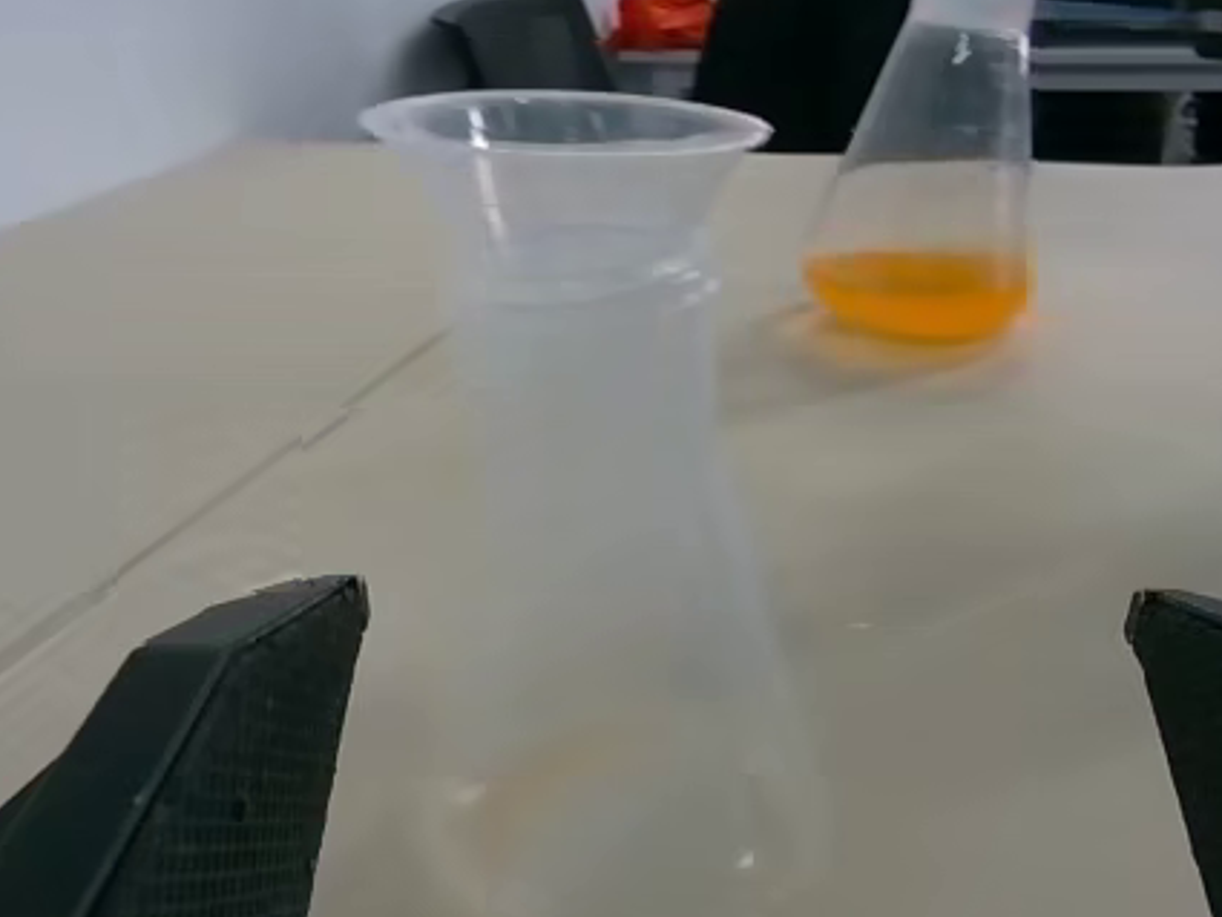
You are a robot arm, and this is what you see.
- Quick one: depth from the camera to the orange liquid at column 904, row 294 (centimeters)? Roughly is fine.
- I'd estimate 44 cm.
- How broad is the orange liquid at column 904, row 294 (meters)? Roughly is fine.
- Around 0.04 m across.
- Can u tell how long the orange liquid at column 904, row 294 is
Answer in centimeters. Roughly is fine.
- Looks like 8 cm.
